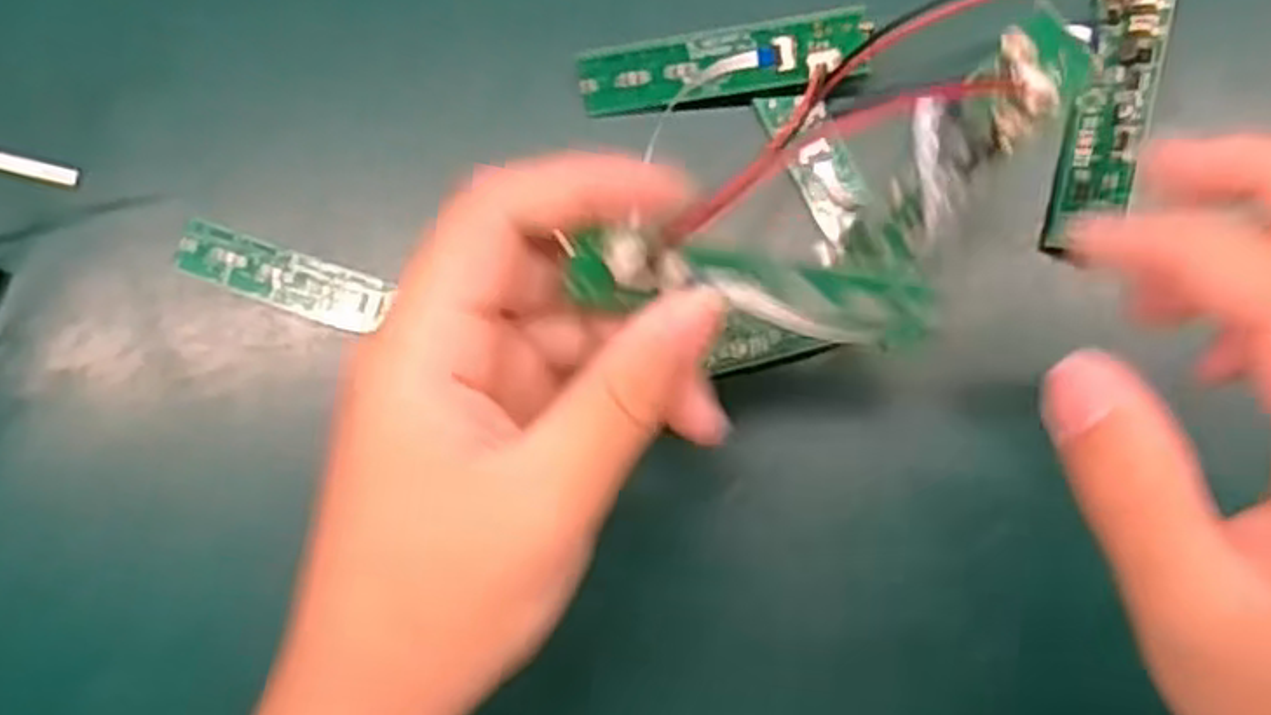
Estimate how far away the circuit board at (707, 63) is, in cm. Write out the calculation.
Endpoints: (577, 79), (869, 32)
Physical size ≈ 8.2 cm
Size in pixels = √((869 - 577)² + (79 - 32)²) = 296 px
Focal length ≈ 1120 px
Depth = focal length · physical size / size in pixels = 1120 · 8.2 / 296 = 31.0 cm
